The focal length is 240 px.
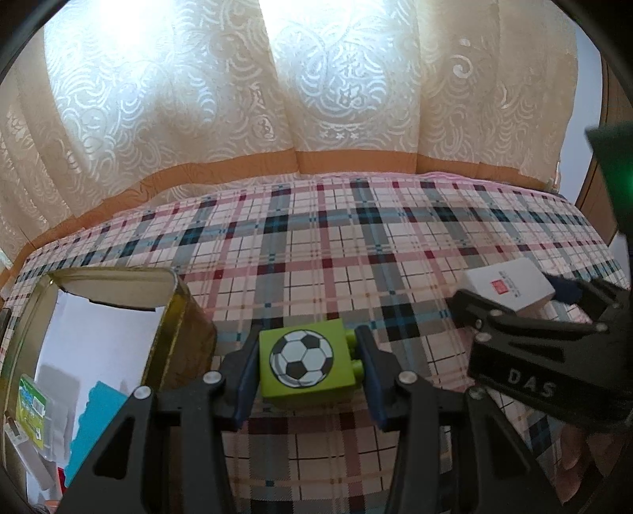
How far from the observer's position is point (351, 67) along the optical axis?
0.169 meters

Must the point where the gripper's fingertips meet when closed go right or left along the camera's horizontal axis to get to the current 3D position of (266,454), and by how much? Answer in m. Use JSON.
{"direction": "left", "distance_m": 0.021}

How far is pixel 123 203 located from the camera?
25.6cm

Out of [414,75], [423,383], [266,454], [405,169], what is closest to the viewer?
[423,383]

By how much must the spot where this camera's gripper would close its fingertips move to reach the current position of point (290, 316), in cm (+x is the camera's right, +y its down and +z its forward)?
(-1.2, -0.6, 2.1)

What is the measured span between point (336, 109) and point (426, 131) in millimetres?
115

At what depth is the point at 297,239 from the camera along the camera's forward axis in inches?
7.87

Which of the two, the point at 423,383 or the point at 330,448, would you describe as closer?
the point at 423,383

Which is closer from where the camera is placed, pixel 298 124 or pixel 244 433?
pixel 244 433

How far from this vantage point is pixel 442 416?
0.061 meters

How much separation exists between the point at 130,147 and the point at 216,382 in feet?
1.025

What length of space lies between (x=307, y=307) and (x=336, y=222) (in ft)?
0.296

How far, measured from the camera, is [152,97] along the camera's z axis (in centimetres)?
18.4

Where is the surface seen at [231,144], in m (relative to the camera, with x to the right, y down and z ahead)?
(-0.088, -0.141, 0.235)

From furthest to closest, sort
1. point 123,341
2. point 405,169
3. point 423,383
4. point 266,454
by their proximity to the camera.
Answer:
1. point 405,169
2. point 123,341
3. point 266,454
4. point 423,383

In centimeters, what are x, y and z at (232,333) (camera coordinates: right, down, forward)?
(-4.9, 4.0, 14.5)

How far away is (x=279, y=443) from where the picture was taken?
0.099 meters

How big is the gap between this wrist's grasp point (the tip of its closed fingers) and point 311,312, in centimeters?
2.3

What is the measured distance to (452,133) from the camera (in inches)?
8.88

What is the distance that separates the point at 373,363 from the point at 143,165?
340mm

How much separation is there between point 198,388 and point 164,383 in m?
0.029

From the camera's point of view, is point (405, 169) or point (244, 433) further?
point (405, 169)

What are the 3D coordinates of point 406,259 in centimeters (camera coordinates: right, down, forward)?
(7.5, -0.9, 17.7)

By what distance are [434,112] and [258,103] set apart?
0.648 ft

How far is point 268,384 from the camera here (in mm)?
89

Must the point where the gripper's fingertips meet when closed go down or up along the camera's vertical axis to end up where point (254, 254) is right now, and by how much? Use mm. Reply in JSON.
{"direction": "up", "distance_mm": 48}

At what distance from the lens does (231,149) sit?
239 mm
